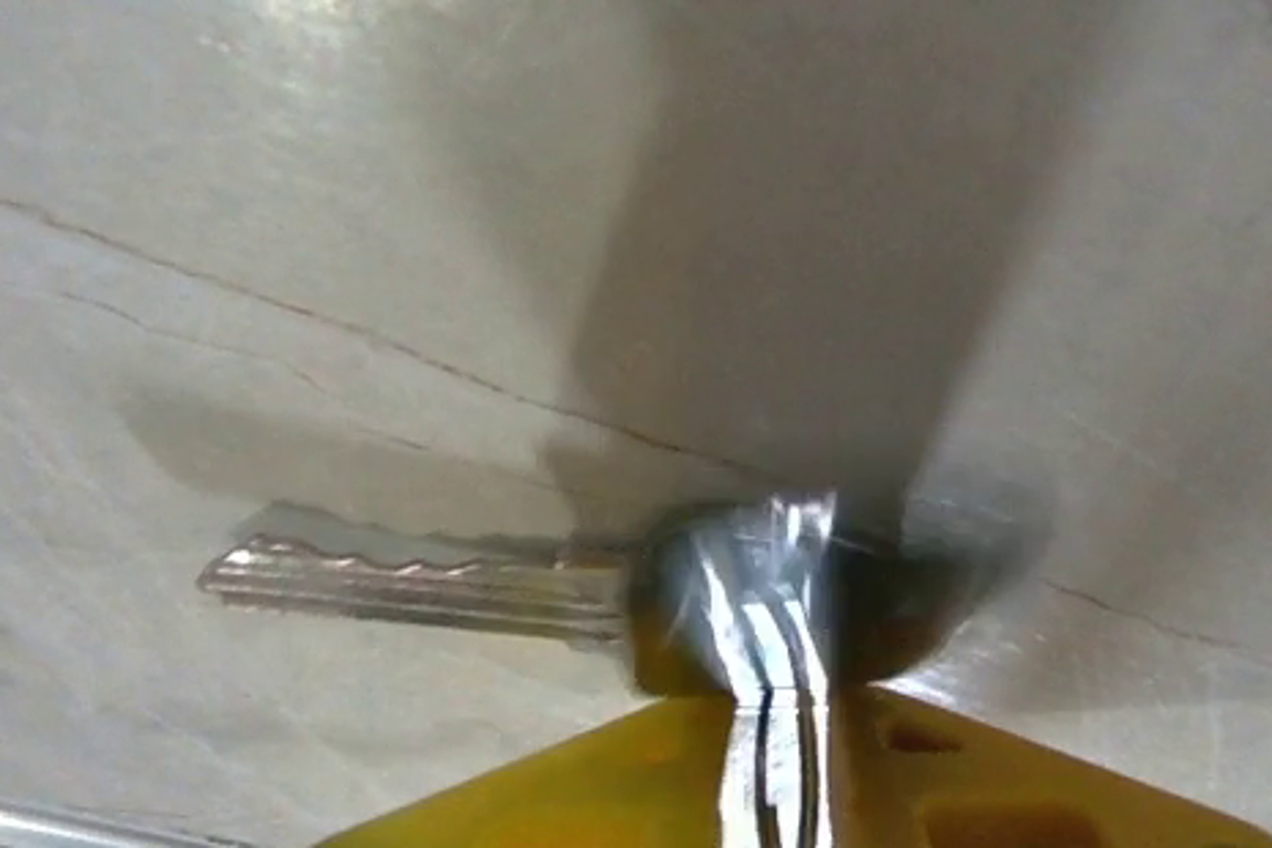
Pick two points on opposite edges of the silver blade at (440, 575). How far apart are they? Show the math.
Physical span ≈ 3.2 cm
Edges: (228, 551), (622, 597)
Apparent span = √((622 - 228)² + (597 - 551)²) = 397 px
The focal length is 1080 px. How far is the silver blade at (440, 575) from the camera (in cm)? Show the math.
Distance from the camera = focal length · physical span / apparent span = 1080 · 3.2 / 397 = 8.7 cm
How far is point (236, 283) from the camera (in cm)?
6.5
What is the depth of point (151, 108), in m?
0.057
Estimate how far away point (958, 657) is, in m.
0.090
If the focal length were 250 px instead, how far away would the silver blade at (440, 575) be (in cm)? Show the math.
Distance from the camera = focal length · physical span / apparent span = 250 · 3.2 / 397 = 2.0 cm
